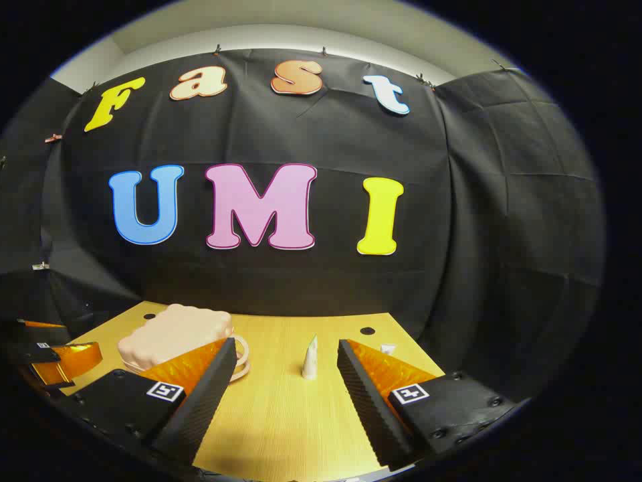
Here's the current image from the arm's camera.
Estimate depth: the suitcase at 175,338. approx. 34.2 cm
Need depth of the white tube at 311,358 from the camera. approx. 42.2 cm
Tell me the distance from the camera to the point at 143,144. approx. 48.8 cm
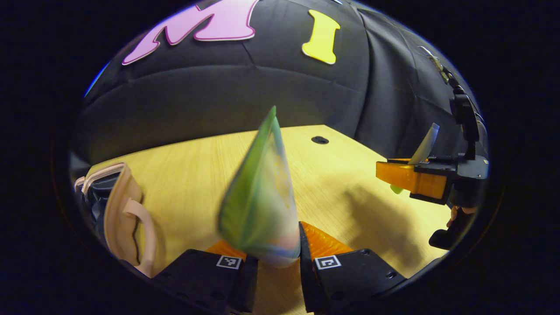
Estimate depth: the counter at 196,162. approx. 25.6 cm
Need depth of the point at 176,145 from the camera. approx. 30.0 cm
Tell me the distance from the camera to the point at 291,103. approx. 38.9 cm
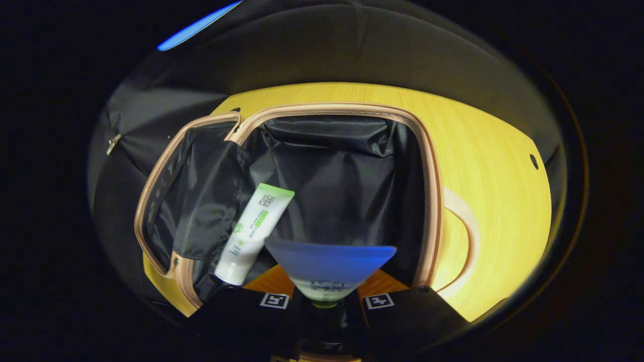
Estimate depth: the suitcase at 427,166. approx. 11.7 cm
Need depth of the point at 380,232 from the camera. approx. 15.2 cm
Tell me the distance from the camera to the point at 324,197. approx. 18.5 cm
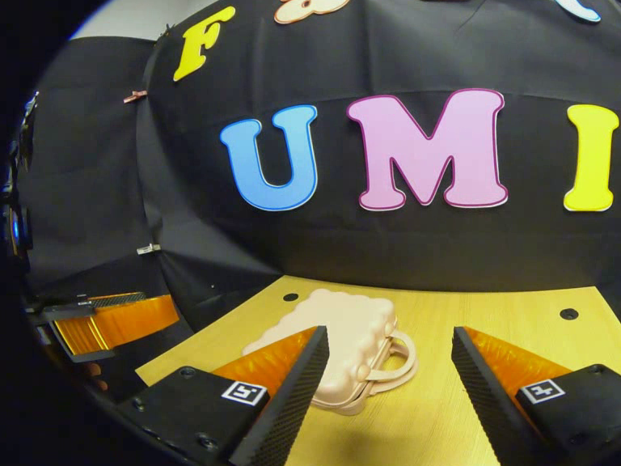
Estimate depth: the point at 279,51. approx. 55.4 cm
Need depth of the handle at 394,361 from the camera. approx. 49.7 cm
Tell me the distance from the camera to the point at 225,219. approx. 87.9 cm
